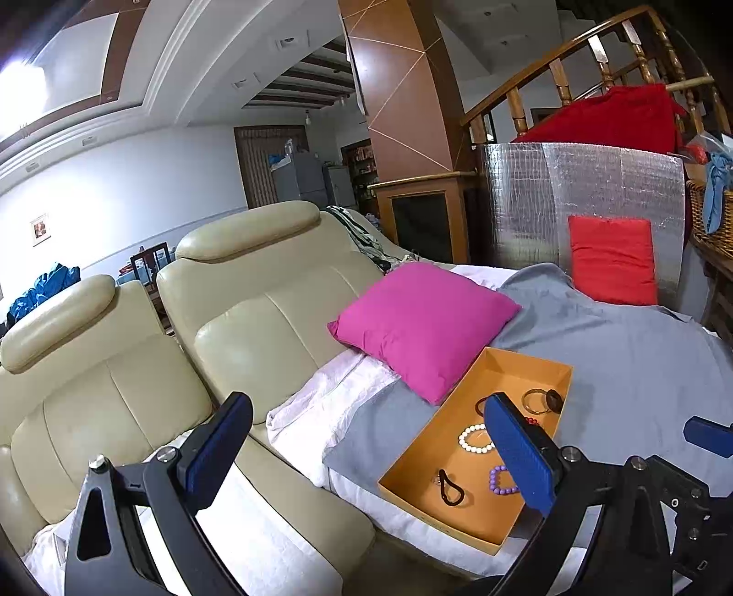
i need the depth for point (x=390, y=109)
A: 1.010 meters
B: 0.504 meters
A: 1.010 meters
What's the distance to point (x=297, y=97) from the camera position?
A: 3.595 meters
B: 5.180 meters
A: 3.595 meters
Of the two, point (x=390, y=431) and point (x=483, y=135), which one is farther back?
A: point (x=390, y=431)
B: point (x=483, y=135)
B: point (x=483, y=135)
